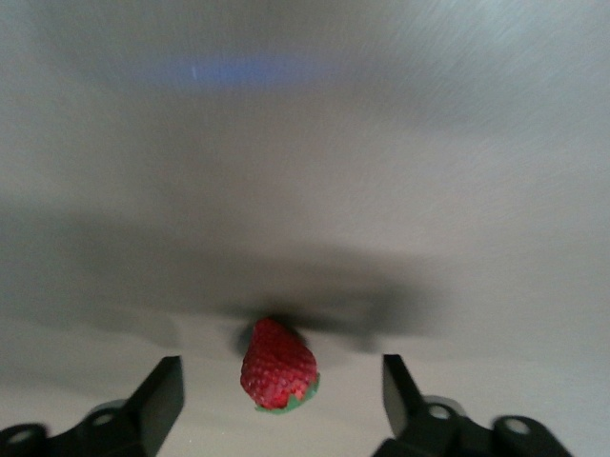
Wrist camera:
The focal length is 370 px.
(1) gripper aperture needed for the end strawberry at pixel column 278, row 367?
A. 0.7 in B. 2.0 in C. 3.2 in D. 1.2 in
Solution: D
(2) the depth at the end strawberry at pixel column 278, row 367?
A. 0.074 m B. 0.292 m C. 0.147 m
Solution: C
